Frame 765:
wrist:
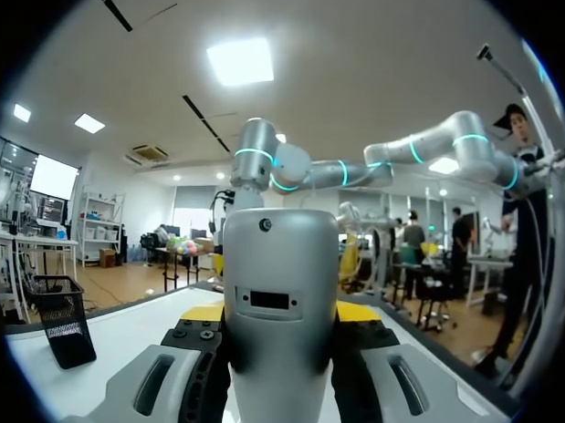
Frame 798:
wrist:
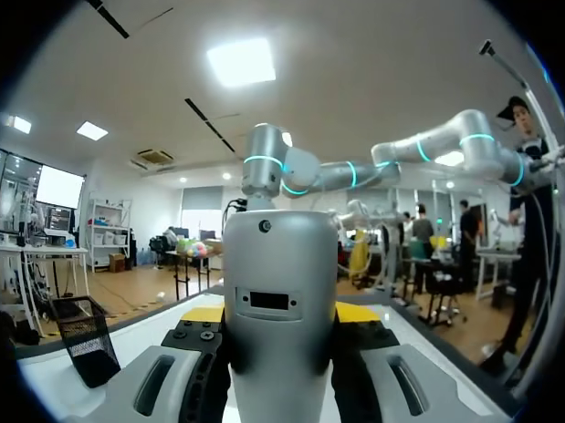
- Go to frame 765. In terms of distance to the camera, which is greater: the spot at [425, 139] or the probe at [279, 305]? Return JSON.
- {"estimate": "spot at [425, 139]"}
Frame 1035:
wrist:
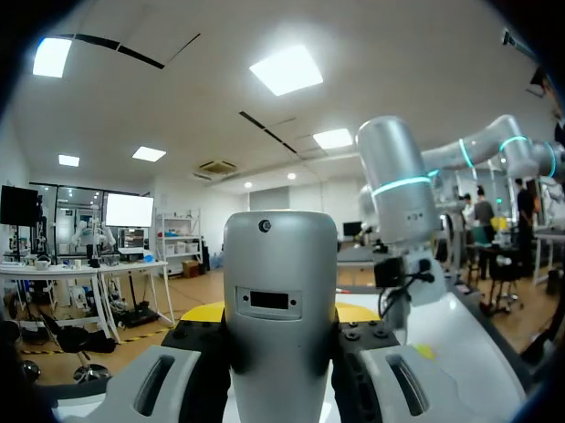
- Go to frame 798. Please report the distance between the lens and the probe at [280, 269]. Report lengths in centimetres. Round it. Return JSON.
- {"estimate_cm": 7}
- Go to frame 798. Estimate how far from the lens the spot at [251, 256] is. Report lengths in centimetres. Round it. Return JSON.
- {"estimate_cm": 7}
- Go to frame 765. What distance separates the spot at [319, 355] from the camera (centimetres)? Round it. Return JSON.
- {"estimate_cm": 7}
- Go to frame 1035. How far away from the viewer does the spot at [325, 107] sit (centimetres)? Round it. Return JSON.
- {"estimate_cm": 235}
